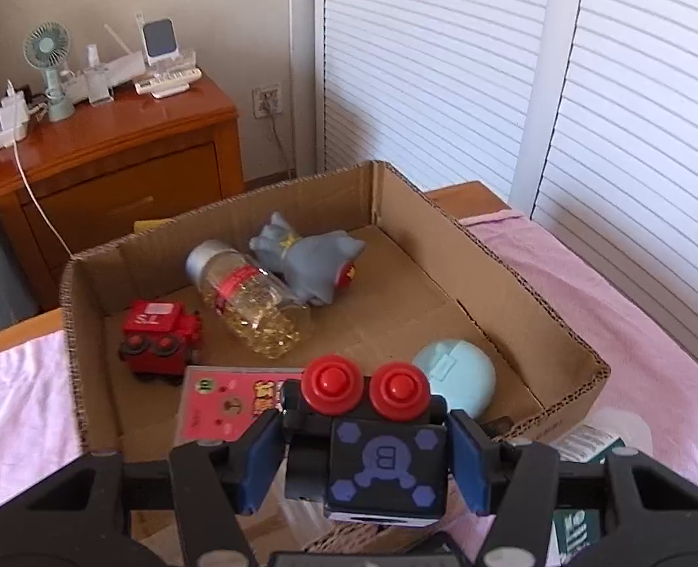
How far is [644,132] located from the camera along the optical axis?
472mm

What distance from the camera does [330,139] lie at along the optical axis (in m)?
1.326

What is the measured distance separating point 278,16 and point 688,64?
40.53 inches

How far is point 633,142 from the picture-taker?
493 mm

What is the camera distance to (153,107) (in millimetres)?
832

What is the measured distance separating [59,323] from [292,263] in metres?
0.206

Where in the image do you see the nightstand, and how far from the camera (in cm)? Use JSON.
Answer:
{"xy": [124, 160], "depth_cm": 77.1}

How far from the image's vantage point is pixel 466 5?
0.684m

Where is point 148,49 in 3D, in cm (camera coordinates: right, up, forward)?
(-39.9, 46.7, 83.1)

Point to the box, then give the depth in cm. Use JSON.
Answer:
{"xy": [535, 317], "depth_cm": 26.5}

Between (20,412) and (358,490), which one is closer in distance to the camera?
(358,490)

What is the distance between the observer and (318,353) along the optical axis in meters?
0.316

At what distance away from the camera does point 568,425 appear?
22.7cm

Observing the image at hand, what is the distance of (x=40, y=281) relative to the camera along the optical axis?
2.660ft

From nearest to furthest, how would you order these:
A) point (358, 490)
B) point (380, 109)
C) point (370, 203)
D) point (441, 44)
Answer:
point (358, 490)
point (370, 203)
point (441, 44)
point (380, 109)

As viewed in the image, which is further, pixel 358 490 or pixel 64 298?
pixel 64 298

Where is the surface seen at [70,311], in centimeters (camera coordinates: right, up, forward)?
(-17.0, -1.5, 26.2)

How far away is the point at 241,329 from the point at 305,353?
0.149 ft

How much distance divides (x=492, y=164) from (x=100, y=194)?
0.687m
